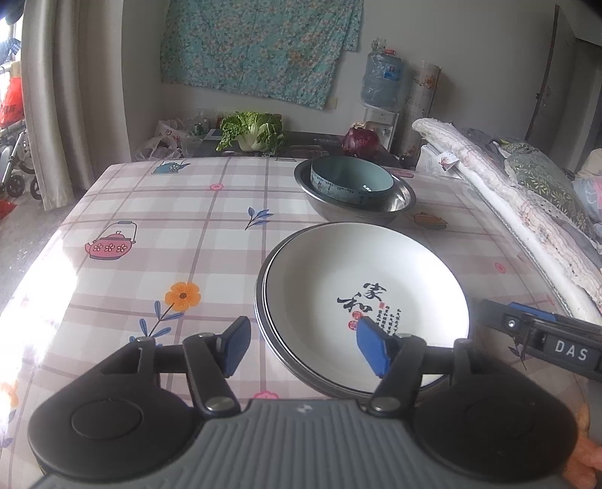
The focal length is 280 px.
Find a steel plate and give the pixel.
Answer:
(263, 319)

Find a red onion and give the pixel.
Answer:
(359, 140)

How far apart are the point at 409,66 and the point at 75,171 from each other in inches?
89.35

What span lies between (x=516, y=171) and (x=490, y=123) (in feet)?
6.470

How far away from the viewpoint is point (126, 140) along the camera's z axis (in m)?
1.306

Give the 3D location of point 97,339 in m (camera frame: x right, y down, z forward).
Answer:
(-0.184, 0.074, 0.193)

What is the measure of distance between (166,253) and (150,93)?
1.811 metres

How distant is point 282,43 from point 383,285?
1.944 metres

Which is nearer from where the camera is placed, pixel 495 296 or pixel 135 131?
pixel 495 296

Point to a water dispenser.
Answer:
[381, 97]

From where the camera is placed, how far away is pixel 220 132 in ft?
2.468

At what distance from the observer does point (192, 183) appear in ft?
1.340

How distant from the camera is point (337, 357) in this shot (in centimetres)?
20.8

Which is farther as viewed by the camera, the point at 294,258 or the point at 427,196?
the point at 427,196

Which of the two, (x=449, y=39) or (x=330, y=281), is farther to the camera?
(x=449, y=39)

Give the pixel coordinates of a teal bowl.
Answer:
(350, 180)

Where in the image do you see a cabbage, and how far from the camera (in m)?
(251, 132), 0.602 m

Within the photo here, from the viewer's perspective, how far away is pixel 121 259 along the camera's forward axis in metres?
0.270

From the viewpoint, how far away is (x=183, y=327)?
0.221 m

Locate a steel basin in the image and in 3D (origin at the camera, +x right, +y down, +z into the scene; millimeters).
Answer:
(399, 203), at (128, -71, 354)

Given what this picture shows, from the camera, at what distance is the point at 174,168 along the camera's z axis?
1.458 ft

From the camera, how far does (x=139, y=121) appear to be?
1393 millimetres

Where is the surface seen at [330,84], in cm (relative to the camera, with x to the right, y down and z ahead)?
(19.4, -123.8, 173.5)
